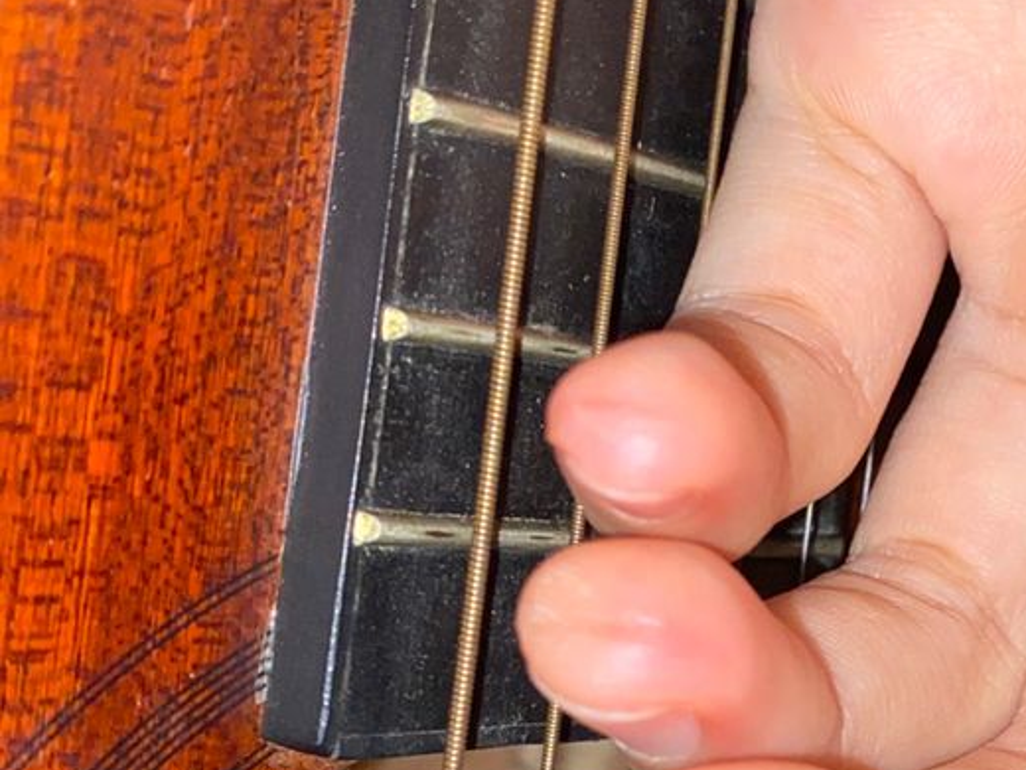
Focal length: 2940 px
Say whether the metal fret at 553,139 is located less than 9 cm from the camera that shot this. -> Nope
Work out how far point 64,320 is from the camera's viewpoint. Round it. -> 16 cm
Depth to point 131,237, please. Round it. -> 16 cm
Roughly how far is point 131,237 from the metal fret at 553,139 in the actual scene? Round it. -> 3 cm
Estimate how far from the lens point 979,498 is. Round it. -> 18 cm
